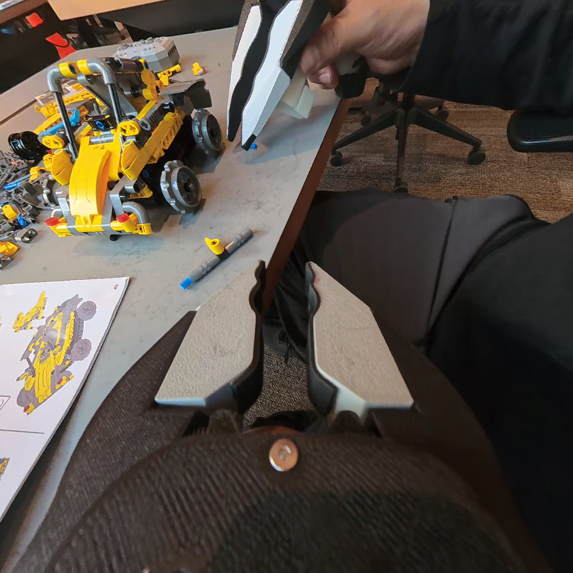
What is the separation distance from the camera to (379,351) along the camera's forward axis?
78 millimetres

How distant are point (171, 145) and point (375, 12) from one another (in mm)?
199

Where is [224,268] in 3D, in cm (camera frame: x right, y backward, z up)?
(-4.4, -17.2, 1.3)

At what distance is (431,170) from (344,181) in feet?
1.299

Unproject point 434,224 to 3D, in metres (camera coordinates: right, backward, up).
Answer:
(0.164, -0.267, 0.069)

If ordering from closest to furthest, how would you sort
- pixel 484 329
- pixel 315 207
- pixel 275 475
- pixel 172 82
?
pixel 275 475 → pixel 484 329 → pixel 315 207 → pixel 172 82

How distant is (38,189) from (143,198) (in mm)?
161

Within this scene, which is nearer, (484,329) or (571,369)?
(571,369)

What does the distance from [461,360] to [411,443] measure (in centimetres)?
13.6

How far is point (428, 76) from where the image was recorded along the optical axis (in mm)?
224

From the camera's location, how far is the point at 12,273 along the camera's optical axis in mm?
208

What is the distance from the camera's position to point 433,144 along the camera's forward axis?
1207mm

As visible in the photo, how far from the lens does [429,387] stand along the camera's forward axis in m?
0.067

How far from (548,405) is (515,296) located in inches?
2.39

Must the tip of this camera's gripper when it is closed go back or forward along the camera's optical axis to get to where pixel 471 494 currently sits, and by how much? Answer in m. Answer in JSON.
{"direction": "back", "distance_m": 0.106}

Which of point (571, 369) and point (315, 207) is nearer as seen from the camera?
point (571, 369)

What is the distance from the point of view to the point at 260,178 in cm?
21.8

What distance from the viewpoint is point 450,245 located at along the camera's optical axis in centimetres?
24.7

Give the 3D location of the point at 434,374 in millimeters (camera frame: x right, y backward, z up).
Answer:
(43, -71, -26)

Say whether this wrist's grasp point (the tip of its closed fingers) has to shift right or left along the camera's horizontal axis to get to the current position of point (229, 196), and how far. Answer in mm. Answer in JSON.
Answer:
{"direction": "left", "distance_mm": 50}

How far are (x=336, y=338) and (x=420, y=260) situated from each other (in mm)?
211

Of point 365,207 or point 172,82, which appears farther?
point 172,82

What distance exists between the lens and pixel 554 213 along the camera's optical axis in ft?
2.977

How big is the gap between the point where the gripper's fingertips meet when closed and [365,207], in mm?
199

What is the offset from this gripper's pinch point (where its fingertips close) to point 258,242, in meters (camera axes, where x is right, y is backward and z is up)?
(-0.020, -0.026, 0.018)

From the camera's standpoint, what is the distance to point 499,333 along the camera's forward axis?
0.138 meters

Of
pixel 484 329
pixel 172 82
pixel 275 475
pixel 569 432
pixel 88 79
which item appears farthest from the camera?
pixel 172 82
